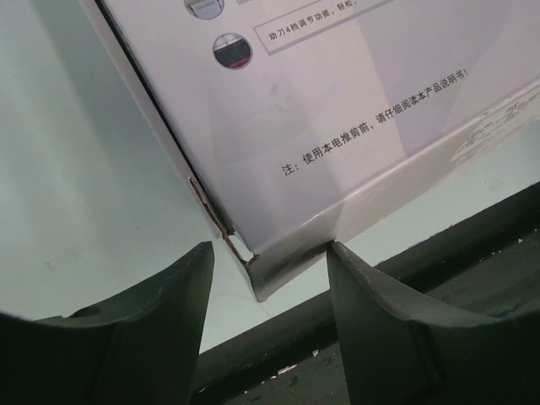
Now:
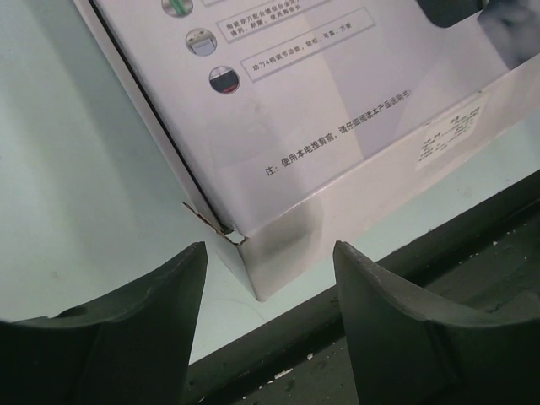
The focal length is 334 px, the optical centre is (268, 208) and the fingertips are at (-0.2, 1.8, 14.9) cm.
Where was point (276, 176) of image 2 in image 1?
[295, 176]
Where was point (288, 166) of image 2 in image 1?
[311, 163]
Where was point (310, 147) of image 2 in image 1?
[340, 139]
